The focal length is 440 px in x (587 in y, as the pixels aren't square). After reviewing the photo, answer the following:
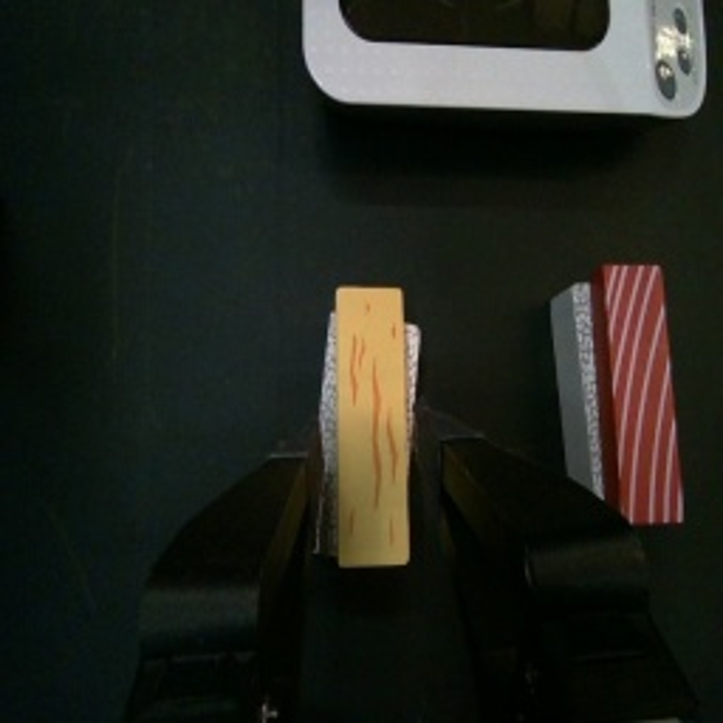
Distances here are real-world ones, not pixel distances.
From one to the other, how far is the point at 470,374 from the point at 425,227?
0.051m

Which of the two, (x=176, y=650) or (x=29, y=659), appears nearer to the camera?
(x=176, y=650)

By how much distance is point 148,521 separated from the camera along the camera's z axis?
17.1 centimetres

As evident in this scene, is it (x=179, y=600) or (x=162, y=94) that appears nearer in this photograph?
(x=179, y=600)

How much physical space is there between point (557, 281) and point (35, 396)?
0.219 m

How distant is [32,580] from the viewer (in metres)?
0.166

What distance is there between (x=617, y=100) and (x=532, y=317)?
0.078 m

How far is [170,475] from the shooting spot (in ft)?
0.568

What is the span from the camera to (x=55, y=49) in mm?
188

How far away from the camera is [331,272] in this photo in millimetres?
187

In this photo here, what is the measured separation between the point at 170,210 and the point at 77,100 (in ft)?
0.179

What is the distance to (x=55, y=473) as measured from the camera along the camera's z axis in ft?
0.559

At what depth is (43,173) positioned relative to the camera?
0.597 ft

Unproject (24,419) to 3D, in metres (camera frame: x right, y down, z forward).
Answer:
(-0.133, 0.016, 0.172)

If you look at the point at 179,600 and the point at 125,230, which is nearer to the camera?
the point at 179,600

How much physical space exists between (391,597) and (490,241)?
12.0 cm

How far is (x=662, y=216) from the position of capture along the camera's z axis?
202mm

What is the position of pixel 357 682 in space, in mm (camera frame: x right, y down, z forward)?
(-2, 93, 171)

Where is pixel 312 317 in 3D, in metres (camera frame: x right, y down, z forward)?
(-0.021, -0.015, 0.184)

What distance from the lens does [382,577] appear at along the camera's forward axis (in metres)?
0.175

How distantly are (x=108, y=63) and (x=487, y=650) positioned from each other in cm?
22.0
